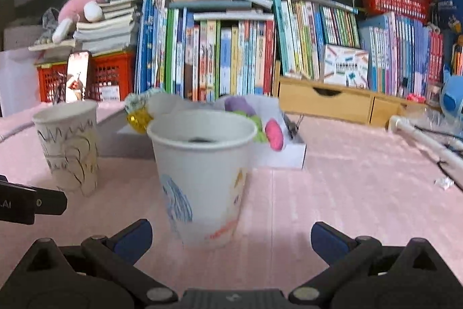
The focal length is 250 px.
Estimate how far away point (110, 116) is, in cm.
36.9
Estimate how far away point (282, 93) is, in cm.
56.2
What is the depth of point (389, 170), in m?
0.320
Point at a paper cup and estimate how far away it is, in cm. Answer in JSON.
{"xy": [202, 149], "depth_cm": 13.5}
